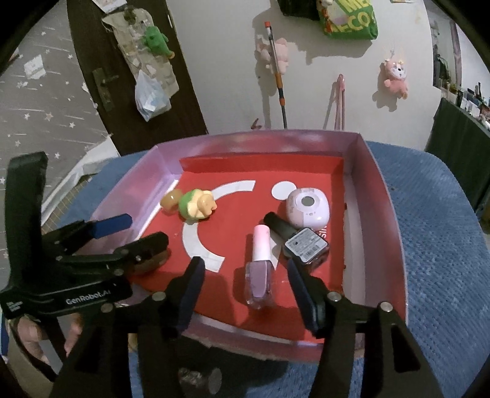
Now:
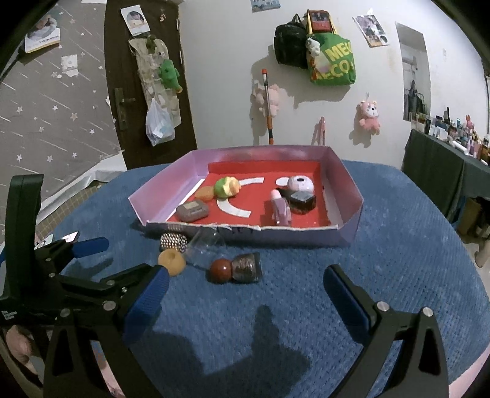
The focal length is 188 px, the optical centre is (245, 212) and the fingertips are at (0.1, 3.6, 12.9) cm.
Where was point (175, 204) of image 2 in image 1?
[143, 220]
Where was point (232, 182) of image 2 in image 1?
[201, 200]
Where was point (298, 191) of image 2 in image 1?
[301, 228]
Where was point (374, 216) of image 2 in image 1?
[415, 273]
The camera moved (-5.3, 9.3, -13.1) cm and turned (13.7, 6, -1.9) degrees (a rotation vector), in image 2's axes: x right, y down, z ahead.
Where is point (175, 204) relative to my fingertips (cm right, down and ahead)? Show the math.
In image 1: (143, 220)
Lens distortion: too large to triangulate
Depth ≈ 35.2 cm
Right of the camera ≈ -13.8 cm
Down from the camera ≈ -1.7 cm
Offset = (right, down, depth) - fingertips = (-13.8, -1.7, 35.2) - (0.1, 3.6, 12.9) = (-13.9, -5.3, 22.3) cm
Between the fingers? no
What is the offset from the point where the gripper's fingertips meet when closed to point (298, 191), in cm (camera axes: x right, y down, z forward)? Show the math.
In image 1: (301, 228)
Lens distortion: small
Without the rotation = (301, 228) rotated by (-13.7, -6, 1.9) degrees = (281, 276)
Disparity in y = 276 - 191 = 85 px
Pixels from centre = 276 - 212 = 64 px
Depth = (focal length · move down - pixels from centre · move ahead) / disparity = (188 · 9.3 - 64 · (-13.1)) / 85 = (1748.4 - (-838.4)) / 85 = 2586.8 / 85 = 30.4 cm
Right of the camera ≈ 8.8 cm
Down from the camera ≈ -3.6 cm
Offset = (right, down, depth) - fingertips = (8.8, -3.6, 30.4) - (0.1, 3.6, 12.9) = (8.7, -7.2, 17.5) cm
Between the fingers? no
